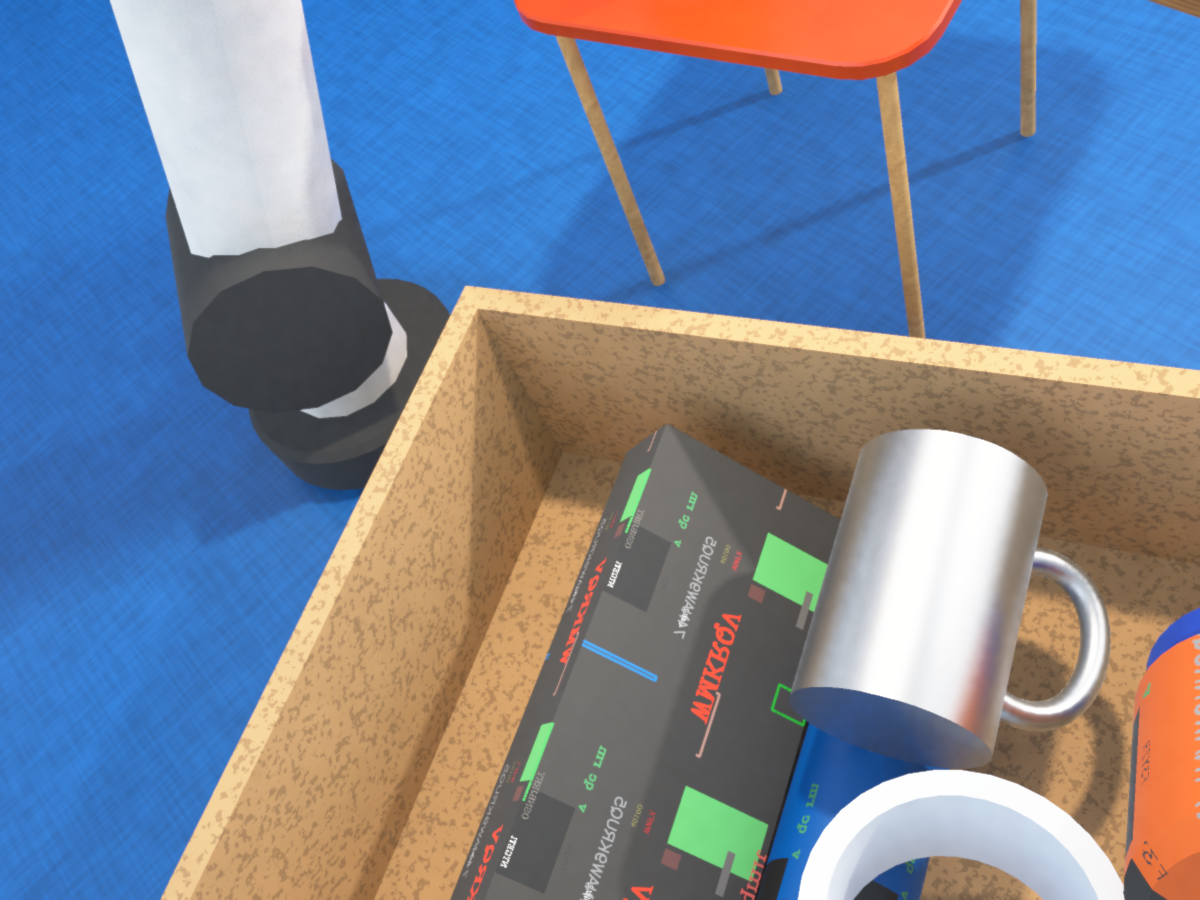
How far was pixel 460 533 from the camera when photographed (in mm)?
525

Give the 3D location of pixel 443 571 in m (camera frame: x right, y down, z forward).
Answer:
(-0.067, 0.052, 0.517)

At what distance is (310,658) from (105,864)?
0.669ft

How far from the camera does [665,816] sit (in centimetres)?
43.2

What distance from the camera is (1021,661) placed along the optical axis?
1.583 ft

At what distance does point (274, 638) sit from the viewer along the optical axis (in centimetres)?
59.7

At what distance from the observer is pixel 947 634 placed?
0.373 meters

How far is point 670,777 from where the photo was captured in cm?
43.7

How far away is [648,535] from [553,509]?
0.430ft

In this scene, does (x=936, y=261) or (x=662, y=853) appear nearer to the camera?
(x=662, y=853)

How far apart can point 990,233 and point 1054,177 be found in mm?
46

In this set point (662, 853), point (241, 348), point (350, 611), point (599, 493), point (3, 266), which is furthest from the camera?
point (3, 266)

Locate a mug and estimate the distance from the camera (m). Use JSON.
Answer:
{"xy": [938, 605], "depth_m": 0.377}

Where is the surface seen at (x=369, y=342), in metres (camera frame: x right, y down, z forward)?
(-0.107, -0.050, 0.560)

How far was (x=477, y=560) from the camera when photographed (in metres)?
0.542

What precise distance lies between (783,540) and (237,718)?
0.922 ft

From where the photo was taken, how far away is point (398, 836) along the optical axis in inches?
20.38

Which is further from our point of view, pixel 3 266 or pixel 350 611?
pixel 3 266
